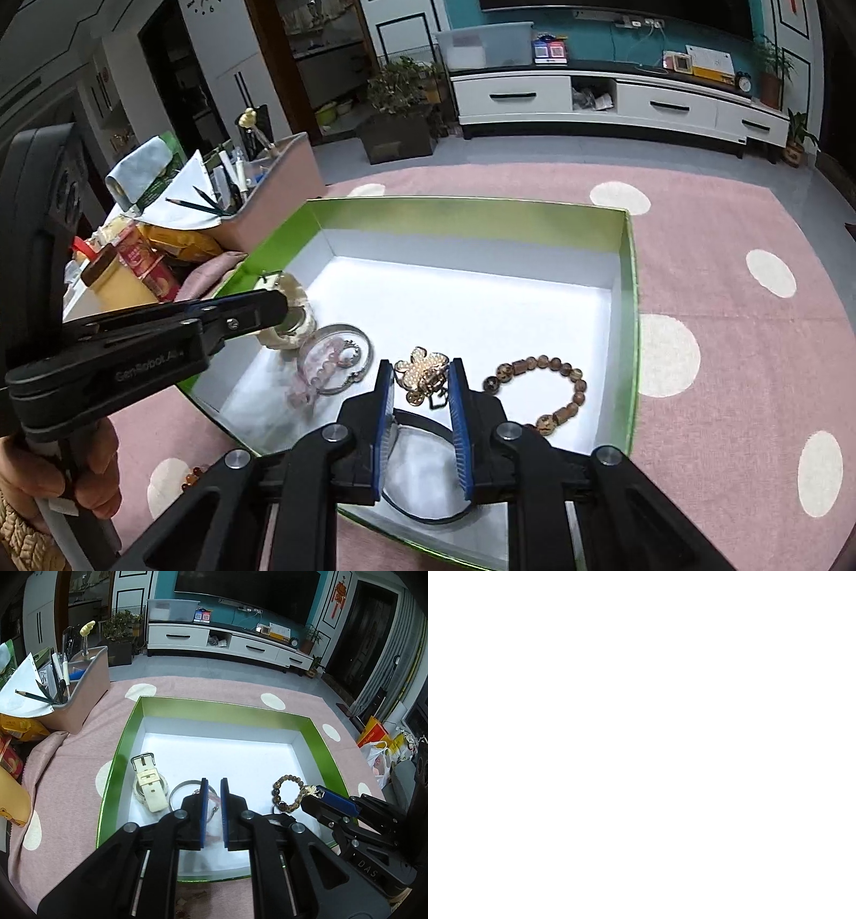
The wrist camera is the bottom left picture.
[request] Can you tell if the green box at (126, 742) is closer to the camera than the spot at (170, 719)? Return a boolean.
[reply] True
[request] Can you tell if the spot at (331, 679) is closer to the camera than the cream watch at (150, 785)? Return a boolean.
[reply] False
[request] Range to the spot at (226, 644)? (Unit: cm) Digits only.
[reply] 155.8
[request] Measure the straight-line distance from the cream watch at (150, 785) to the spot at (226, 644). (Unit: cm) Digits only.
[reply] 178.9
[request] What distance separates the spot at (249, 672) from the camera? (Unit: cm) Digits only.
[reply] 160.6
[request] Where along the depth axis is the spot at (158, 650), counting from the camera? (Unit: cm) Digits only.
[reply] 144.7
